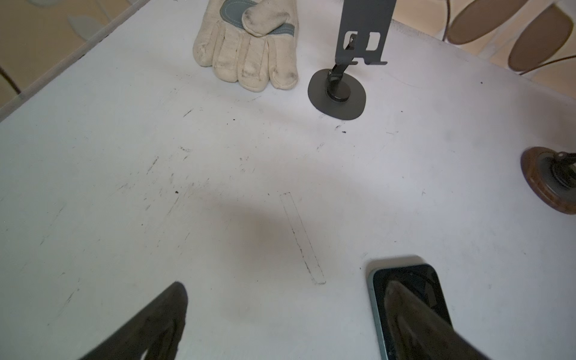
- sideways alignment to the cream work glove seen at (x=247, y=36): 5.4 centimetres to the left
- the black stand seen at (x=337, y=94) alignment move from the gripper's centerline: 6.8 centimetres to the right; 6.1 centimetres up
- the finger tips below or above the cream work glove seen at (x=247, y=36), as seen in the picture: below
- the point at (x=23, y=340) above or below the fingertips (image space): below
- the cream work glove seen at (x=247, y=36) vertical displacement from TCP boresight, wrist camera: 12.6 centimetres up
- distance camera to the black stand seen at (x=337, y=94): 27.1 centimetres
